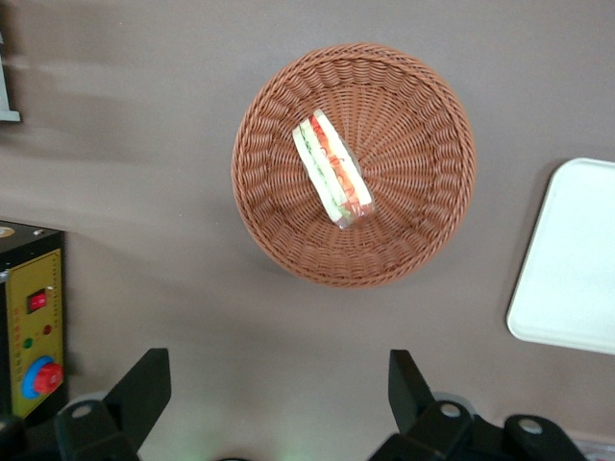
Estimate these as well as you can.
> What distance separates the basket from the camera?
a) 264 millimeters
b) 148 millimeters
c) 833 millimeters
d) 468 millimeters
d
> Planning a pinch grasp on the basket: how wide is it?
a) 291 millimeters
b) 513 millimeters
a
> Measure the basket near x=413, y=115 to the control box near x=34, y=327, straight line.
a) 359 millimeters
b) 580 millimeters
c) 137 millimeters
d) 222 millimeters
b
